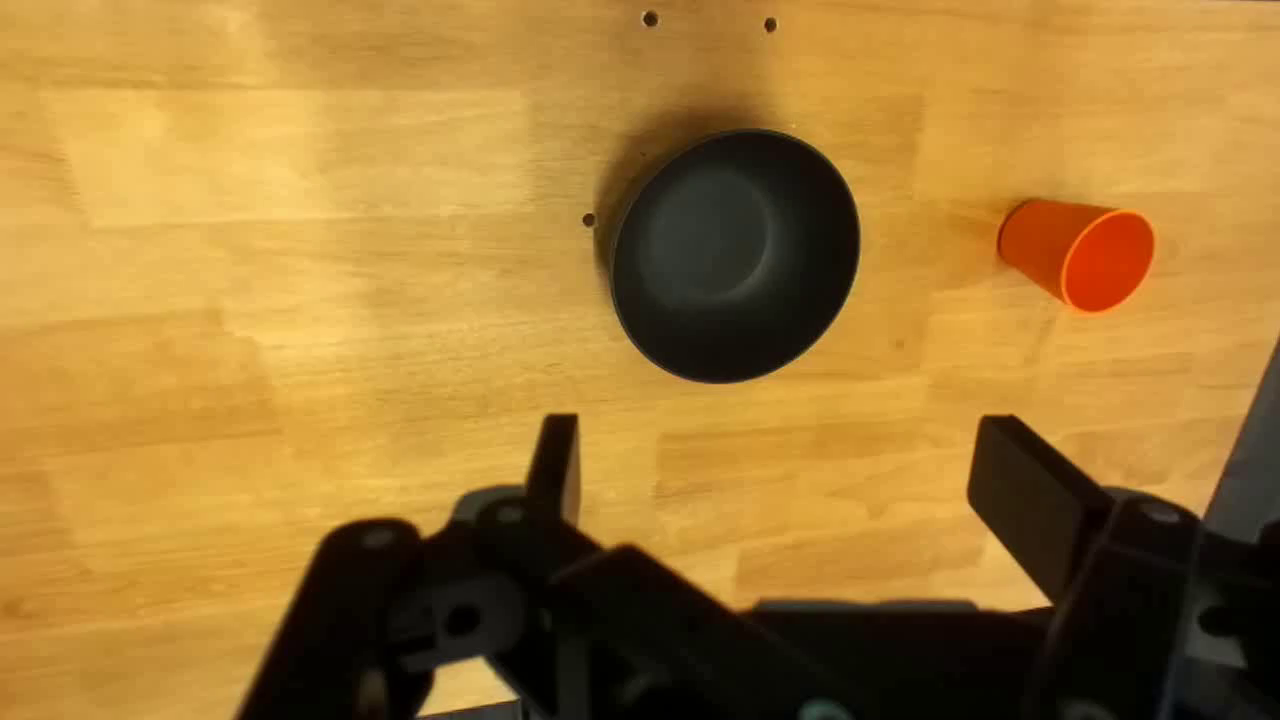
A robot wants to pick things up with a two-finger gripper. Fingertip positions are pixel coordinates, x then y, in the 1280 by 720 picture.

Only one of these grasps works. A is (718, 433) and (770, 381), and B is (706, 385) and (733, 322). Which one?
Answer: B

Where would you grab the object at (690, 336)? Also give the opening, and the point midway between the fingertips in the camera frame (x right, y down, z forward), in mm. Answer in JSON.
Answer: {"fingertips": [[735, 237], [819, 142]], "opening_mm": 84, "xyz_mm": [91, -118, 504]}

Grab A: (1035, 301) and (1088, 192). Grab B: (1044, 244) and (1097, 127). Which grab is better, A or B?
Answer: A

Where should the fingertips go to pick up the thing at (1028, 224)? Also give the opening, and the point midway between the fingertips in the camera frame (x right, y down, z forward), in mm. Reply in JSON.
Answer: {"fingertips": [[1020, 285], [1097, 194]], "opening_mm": 84, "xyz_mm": [316, -93, 559]}

